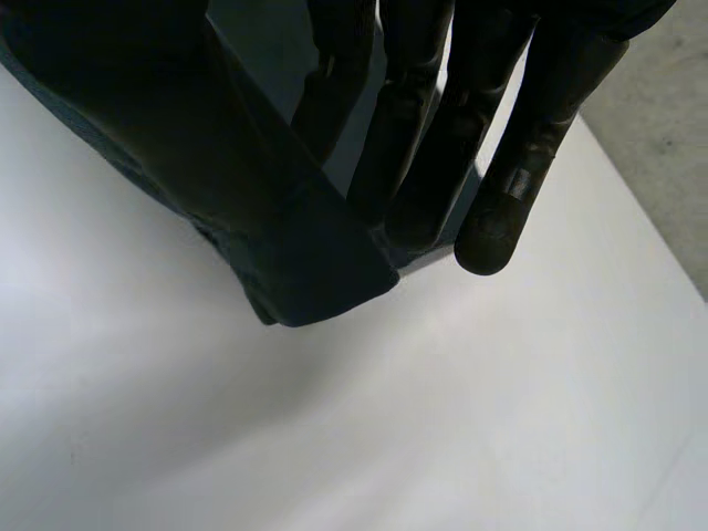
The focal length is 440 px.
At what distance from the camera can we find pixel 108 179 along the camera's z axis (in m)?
0.29

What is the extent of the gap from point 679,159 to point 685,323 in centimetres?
24.1

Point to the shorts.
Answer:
(222, 188)

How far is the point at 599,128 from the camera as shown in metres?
0.71

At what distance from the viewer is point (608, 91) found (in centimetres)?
68.8

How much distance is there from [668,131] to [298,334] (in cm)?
65.8

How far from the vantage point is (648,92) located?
2.127 ft

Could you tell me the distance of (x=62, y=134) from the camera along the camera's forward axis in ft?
0.94

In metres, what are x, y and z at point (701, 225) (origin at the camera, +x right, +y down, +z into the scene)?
(0.521, -0.054, 0.639)

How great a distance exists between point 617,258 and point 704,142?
0.22 metres

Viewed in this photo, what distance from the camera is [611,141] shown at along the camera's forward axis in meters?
0.70

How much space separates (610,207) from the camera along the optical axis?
63.2 centimetres

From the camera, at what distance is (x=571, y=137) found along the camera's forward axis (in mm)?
667

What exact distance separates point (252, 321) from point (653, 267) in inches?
23.74

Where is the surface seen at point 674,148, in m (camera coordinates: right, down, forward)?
(0.482, -0.168, 0.641)
